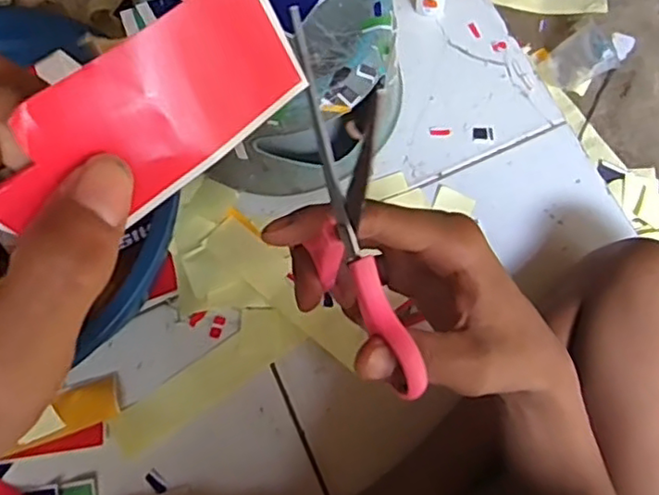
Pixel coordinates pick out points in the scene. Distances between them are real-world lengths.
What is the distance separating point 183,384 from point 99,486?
4.42 inches

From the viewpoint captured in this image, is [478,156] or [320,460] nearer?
[320,460]

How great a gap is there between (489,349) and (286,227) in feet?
0.340

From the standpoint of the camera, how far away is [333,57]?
53.8 centimetres

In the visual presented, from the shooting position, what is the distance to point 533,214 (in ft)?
2.158

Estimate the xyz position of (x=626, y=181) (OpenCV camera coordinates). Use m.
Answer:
(0.373, -0.083, 0.761)

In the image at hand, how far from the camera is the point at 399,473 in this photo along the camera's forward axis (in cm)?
61.0

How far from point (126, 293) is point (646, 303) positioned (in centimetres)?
43.6

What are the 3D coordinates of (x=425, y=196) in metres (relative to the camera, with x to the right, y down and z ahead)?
(0.103, -0.055, 0.668)

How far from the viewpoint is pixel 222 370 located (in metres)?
0.638

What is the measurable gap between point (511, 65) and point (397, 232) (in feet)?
1.670

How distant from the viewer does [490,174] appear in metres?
0.677

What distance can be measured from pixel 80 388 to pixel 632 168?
669 millimetres

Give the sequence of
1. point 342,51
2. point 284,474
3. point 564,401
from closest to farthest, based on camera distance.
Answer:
point 564,401 < point 342,51 < point 284,474

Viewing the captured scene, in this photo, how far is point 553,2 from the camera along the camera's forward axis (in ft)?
2.796

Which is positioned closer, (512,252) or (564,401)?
(564,401)

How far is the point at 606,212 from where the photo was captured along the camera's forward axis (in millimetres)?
651

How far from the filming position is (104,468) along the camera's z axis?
2.055ft

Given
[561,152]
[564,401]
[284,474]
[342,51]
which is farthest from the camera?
[561,152]

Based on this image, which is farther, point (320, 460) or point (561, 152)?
point (561, 152)

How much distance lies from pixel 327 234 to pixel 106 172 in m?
0.102

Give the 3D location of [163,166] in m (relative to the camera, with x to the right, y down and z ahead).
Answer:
(-0.047, -0.024, 0.188)

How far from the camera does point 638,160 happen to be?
76.6 centimetres
